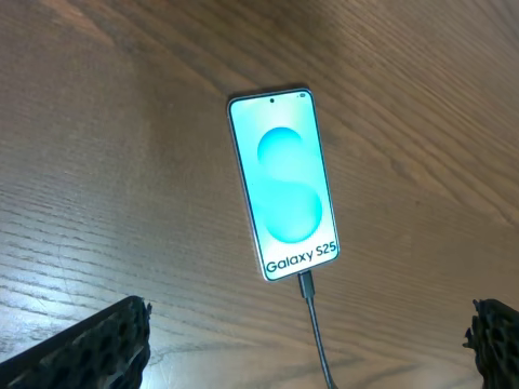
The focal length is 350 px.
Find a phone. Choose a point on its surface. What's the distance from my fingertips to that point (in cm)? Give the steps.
Where the fingertips would meet: pixel (306, 319), depth ≈ 9.5 cm
Phone: pixel (275, 128), depth ≈ 27.4 cm
Forward = object depth - fingertip depth = 27.4 - 9.5 = 17.9 cm
Right of the fingertips ≈ -2.6 cm
Down from the fingertips ≈ -8.6 cm
Distance = √(forward² + right² + down²) = √(17.9² + (-2.6)² + (-8.6)²) = 20.0 cm
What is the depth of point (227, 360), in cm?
28.3
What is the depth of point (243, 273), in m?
0.282
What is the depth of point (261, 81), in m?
0.273
